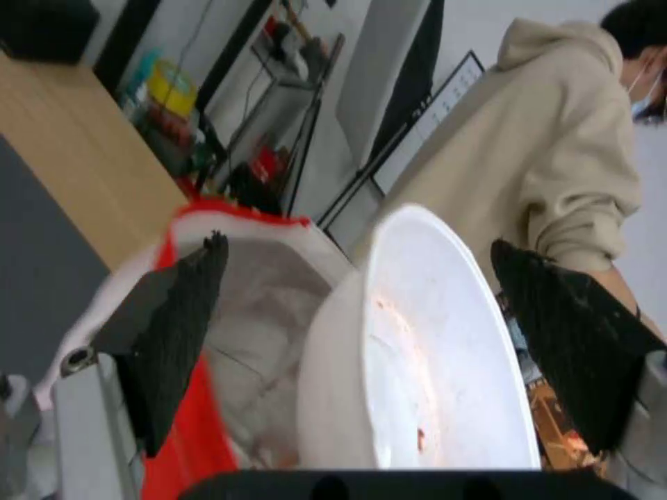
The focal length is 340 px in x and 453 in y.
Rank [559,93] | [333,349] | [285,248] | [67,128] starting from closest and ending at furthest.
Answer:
[333,349] < [285,248] < [67,128] < [559,93]

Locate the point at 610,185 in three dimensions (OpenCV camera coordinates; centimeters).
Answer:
(52.1, -9.3, 63.7)

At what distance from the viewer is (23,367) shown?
337 millimetres

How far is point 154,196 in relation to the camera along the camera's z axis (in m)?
0.608

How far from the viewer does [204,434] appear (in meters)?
0.145

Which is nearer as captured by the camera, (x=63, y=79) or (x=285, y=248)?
(x=285, y=248)

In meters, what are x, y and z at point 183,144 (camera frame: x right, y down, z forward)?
(-0.433, -0.227, 0.957)

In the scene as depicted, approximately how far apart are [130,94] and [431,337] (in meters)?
0.922

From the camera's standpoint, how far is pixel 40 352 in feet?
1.160

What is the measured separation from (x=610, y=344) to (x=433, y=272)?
226 millimetres

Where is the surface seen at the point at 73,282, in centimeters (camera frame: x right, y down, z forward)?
(-32.6, 2.9, 41.7)

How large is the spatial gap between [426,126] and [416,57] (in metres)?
0.790

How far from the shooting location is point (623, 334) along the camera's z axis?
0.078m

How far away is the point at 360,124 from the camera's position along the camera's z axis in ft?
5.317

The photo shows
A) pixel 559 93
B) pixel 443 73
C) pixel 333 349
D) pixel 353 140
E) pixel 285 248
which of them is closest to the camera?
pixel 333 349

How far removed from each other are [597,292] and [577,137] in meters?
0.725

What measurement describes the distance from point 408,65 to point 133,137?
109.3 cm

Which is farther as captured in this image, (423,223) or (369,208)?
(369,208)

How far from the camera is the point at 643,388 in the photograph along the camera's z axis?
0.072 metres

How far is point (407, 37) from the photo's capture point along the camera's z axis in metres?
1.315

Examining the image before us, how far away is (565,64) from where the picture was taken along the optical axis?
0.718 meters

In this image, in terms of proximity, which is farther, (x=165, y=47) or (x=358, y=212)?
(x=358, y=212)

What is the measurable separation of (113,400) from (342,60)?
2683mm
